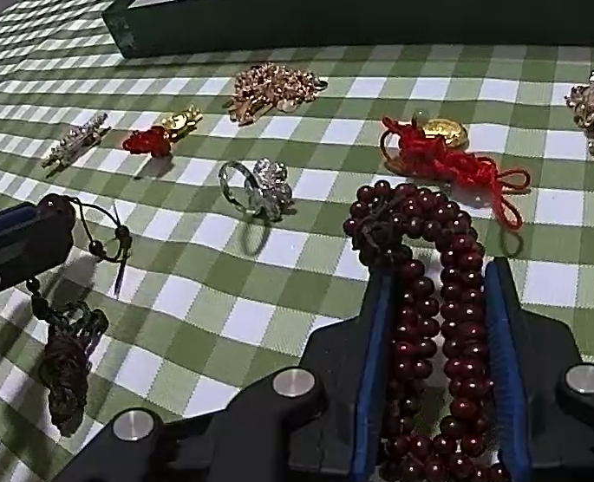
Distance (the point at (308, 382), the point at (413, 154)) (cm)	11.0
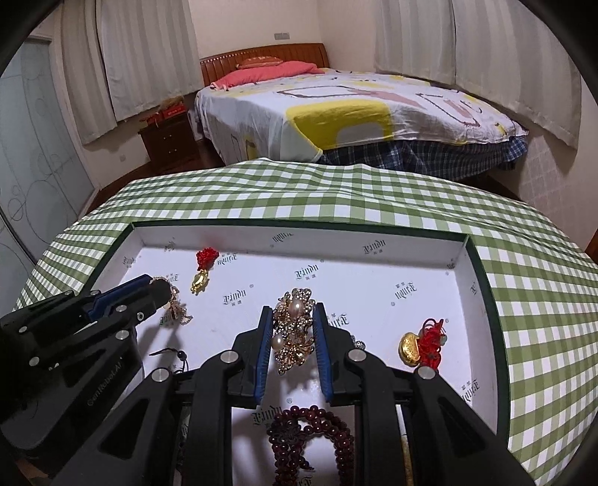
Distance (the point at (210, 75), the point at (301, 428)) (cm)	244.2
